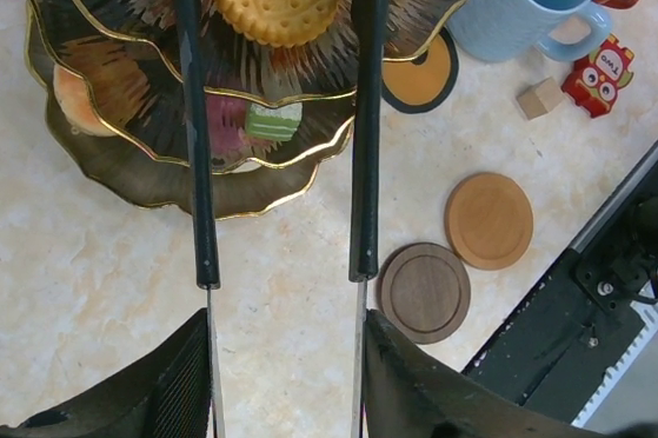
Suppose the robot wants the light blue mug dead centre in its view. Should it rotate the camera right or left?
Answer:
Right
Should the camera swing right or left to carry the light blue mug away from the centre of the view?
Answer:
Left
